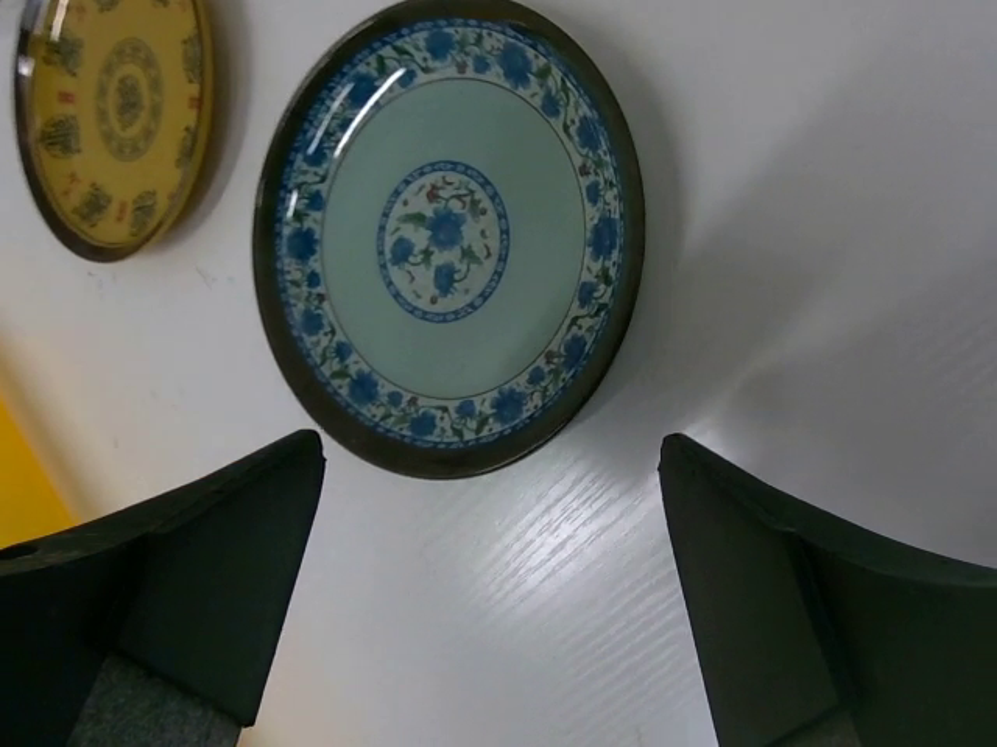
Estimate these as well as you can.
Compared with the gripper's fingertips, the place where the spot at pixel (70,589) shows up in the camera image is lower.
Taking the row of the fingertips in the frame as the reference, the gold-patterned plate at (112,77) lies above it.
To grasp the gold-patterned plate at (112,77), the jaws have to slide left.
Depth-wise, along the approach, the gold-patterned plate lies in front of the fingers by 208 mm.
